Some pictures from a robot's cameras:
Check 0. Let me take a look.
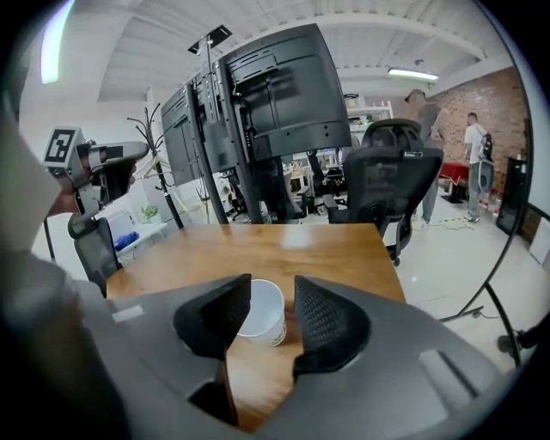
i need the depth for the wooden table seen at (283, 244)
approximately 36.5 cm

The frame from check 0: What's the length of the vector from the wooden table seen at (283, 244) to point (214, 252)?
approximately 22.9 cm

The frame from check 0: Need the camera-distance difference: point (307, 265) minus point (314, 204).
approximately -178.3 cm

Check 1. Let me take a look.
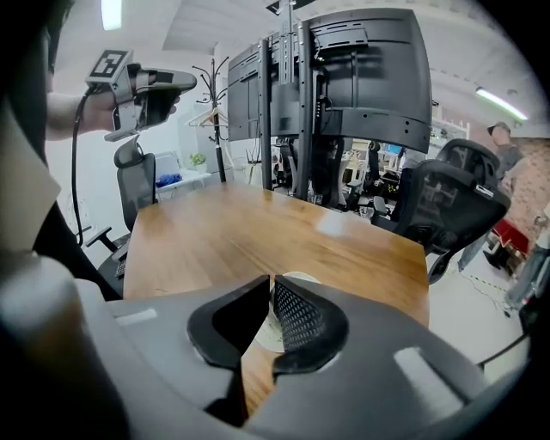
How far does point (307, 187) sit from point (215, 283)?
approximately 45.5 cm

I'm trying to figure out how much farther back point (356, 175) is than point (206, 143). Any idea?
approximately 45.6 cm

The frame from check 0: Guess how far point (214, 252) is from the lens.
approximately 39.8 cm

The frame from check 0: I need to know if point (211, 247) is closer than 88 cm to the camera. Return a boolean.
true

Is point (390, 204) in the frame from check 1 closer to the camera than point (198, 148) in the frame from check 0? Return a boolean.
false

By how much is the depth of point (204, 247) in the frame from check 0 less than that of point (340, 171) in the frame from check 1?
41.7 cm

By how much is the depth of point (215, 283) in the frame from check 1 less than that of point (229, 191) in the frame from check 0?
169.4 cm

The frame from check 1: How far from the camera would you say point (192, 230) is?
approximately 33.6 cm

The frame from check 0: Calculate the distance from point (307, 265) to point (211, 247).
approximately 33.6 cm

